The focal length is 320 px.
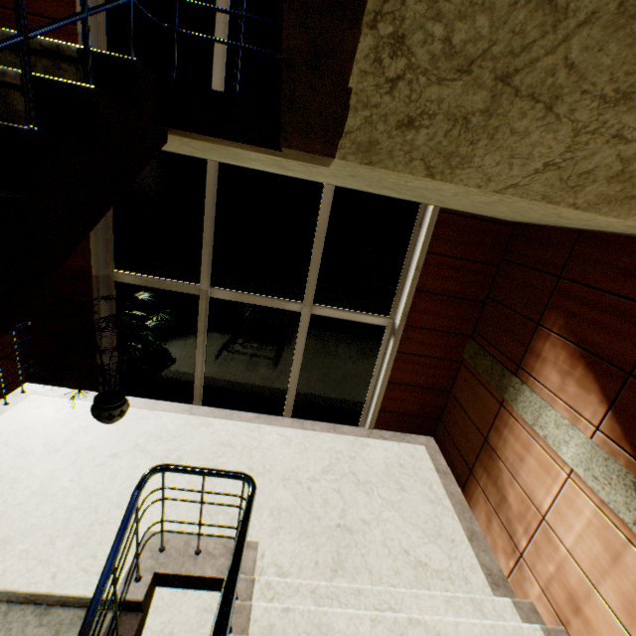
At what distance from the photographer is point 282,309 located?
14.4 feet

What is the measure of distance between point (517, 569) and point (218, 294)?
4417 millimetres

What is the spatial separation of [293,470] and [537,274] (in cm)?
357

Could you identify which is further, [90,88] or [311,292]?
[311,292]

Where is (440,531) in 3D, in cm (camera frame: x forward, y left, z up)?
(351, -135, -235)

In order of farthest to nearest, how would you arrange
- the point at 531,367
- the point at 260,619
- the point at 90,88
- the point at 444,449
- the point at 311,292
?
1. the point at 444,449
2. the point at 311,292
3. the point at 531,367
4. the point at 260,619
5. the point at 90,88

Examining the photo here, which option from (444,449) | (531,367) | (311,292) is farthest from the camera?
(444,449)

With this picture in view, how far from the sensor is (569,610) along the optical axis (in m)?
2.50

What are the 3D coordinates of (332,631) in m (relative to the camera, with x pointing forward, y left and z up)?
(2.23, -0.10, -2.20)

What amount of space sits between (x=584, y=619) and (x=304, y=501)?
8.04 ft

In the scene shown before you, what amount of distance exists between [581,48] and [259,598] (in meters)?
3.55

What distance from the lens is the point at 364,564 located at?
302 centimetres

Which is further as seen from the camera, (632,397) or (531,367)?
(531,367)

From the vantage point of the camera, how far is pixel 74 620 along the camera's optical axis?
7.95 feet

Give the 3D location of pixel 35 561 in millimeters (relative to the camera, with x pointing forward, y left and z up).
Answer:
(2572, 2287, -1973)

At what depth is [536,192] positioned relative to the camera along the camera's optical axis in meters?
1.50

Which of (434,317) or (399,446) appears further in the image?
(399,446)

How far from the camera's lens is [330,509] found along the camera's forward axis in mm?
3506

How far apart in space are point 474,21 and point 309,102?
57 cm

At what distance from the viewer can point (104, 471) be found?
343 cm

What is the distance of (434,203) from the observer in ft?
10.6

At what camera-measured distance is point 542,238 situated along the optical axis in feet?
11.2

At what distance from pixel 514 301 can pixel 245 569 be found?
12.7 ft
